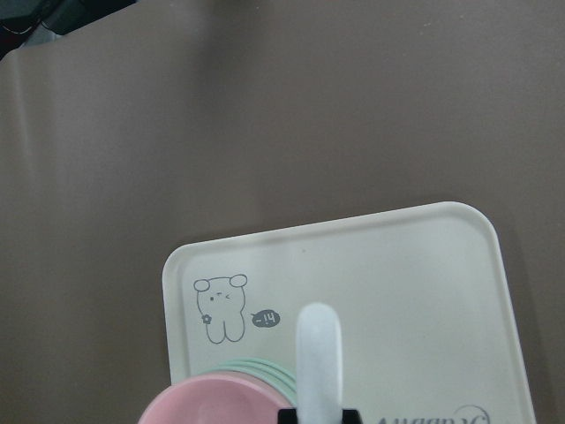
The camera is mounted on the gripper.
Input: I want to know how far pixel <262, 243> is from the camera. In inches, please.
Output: 15.2 inches
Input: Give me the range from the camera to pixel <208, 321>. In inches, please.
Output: 15.7 inches
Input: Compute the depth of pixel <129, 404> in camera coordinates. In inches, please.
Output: 16.7 inches
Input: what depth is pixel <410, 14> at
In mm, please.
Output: 357 millimeters
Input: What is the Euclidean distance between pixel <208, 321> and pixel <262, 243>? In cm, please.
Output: 9.5 centimeters
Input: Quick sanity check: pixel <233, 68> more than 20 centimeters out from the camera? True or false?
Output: true
